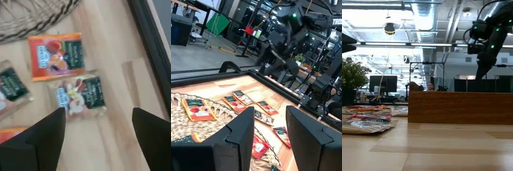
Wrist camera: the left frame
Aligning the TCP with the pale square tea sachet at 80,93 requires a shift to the left.
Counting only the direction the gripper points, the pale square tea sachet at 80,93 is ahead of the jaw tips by 11.1 cm.
